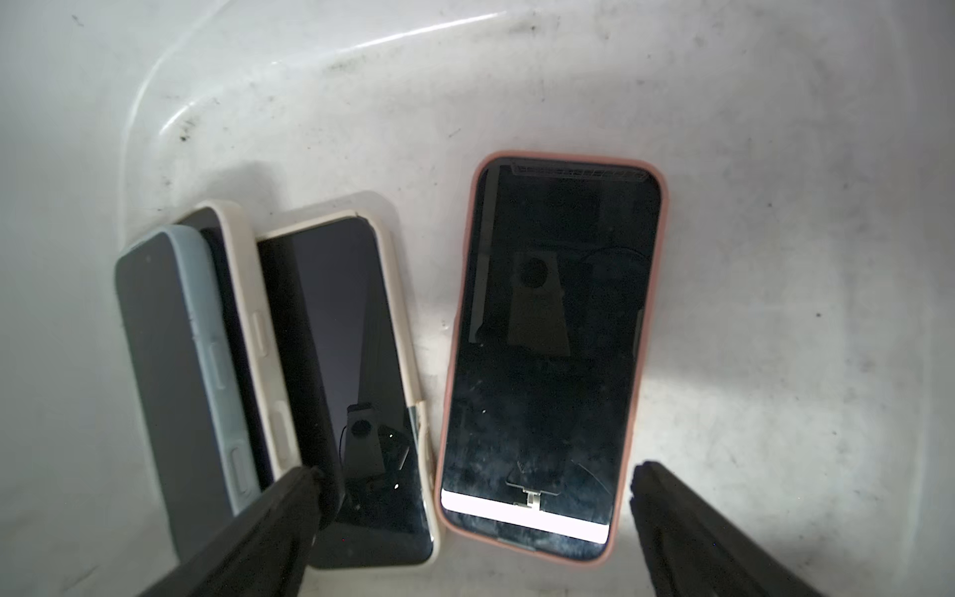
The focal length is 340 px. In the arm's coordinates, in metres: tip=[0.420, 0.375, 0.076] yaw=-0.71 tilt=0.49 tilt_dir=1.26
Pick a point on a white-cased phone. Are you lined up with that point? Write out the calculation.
White-cased phone: pixel (351, 362)
Going straight down, the gripper lands at: (496, 423)
Gap right in the picture ≈ -0.064 m
Gap up in the picture ≈ 0.021 m
Picture right, in the arm's axes = (cos(yaw), sin(yaw)) = (cos(-0.71), sin(-0.71)) = (0.758, -0.652)
Picture up, in the arm's axes = (-sin(yaw), cos(yaw)) = (0.652, 0.758)
Move = gap right · picture right + gap up · picture up = -0.064 · (0.758, -0.652) + 0.021 · (0.652, 0.758) = (-0.035, 0.058) m
Goal = tip + move = (0.420, 0.375) + (-0.035, 0.058) = (0.385, 0.433) m
Length of the move = √((-0.035)² + 0.058²) = 0.068 m
Lined up (within 0.02 m)? 0.068 ≥ 0.02, so no
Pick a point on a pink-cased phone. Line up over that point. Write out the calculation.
Pink-cased phone: pixel (552, 351)
Going straight down, the gripper lands at: (496, 423)
Gap right in the picture ≈ 0.022 m
Gap up in the picture ≈ 0.028 m
Picture right, in the arm's axes = (cos(yaw), sin(yaw)) = (cos(-0.71), sin(-0.71)) = (0.758, -0.652)
Picture up, in the arm's axes = (-sin(yaw), cos(yaw)) = (0.652, 0.758)
Move = gap right · picture right + gap up · picture up = 0.022 · (0.758, -0.652) + 0.028 · (0.652, 0.758) = (0.035, 0.007) m
Goal = tip + move = (0.420, 0.375) + (0.035, 0.007) = (0.455, 0.382) m
Length of the move = √(0.035² + 0.007²) = 0.036 m
Lined up already (within 0.02 m)? 0.036 ≥ 0.02, so no
